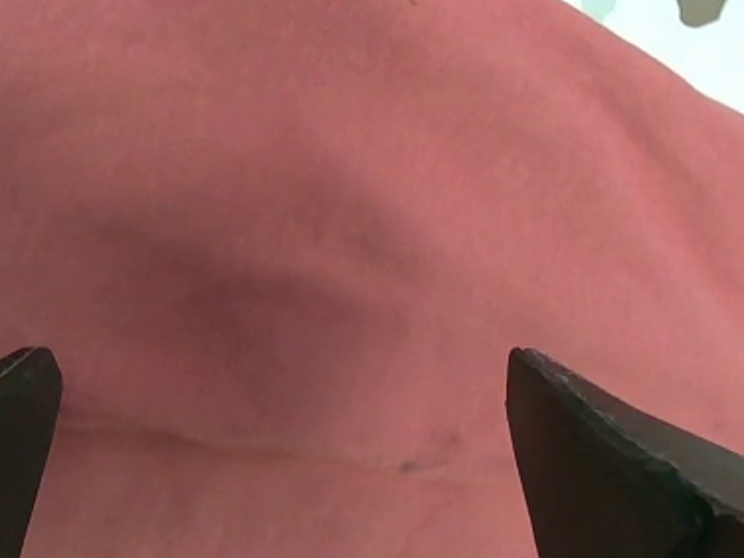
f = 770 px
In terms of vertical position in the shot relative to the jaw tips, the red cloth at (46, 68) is further up.
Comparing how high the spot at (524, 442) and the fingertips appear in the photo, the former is lower.
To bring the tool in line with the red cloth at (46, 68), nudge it left.
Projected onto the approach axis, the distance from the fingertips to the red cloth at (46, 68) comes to 5.0 cm.
